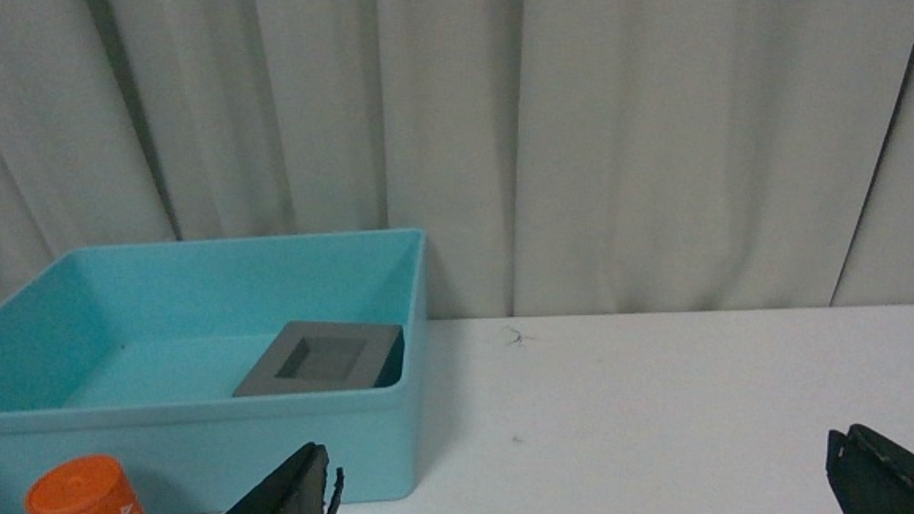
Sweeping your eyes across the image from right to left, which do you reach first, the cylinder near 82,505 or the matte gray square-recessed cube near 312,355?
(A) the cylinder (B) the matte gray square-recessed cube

(B)

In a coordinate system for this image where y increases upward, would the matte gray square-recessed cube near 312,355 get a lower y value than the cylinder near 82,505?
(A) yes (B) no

(B)

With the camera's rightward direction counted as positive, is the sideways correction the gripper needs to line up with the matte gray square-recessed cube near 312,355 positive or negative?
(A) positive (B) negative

(B)

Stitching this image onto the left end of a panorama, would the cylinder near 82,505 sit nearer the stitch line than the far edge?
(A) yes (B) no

(B)

